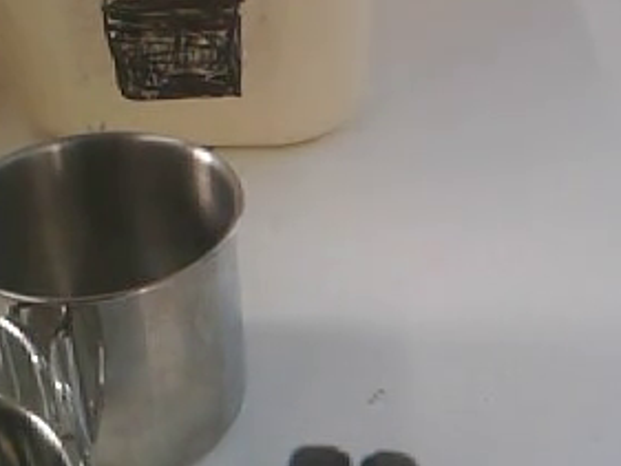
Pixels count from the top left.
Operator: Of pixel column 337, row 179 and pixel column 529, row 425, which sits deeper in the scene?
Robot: Pixel column 337, row 179 is the farther one.
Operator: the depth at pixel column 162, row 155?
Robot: Pixel column 162, row 155 sits about 14.7 in away.
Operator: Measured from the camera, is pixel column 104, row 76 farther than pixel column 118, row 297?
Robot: Yes
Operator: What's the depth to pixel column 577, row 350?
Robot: It's about 15.6 in away.
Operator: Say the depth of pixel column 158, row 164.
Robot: 14.7 in from the camera.
